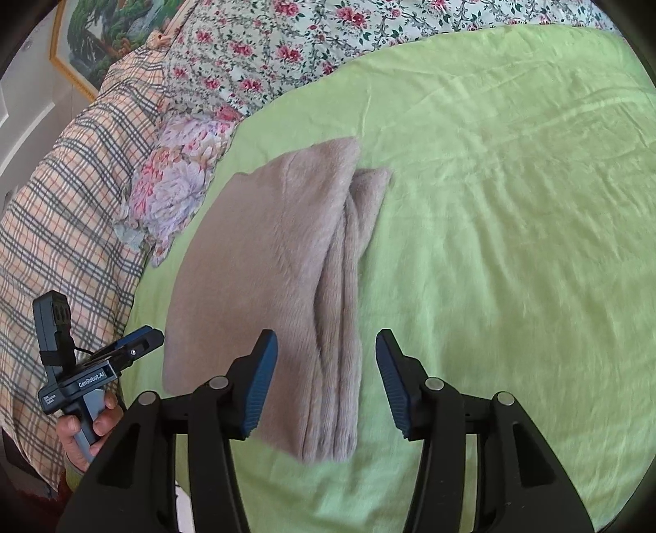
> From the camera's point of view, is the spot at pixel [458, 393] more than 0.039 metres away?
Yep.
> Could you figure out which of the spot at pixel [442, 243] and the spot at pixel [301, 181] is farther away?
spot at pixel [301, 181]
> Camera distance of the spot at pixel [486, 147], in m? Number only.
0.187
> How far does the spot at pixel [440, 392] lie from the point of view of this shot, in m? Number only.
0.070
> Estimate the camera's range to the spot at pixel [462, 112]. I need it in m. Number only.
0.212
> What is the depth value of the spot at pixel [404, 116], in m? Number only.
0.254
> So how far is the spot at pixel [404, 116] from the spot at pixel [301, 181], in m? Number only.
0.163
> What's the 3D distance the spot at pixel [442, 243] to the spot at pixel [458, 393], in m? Number only.
0.126
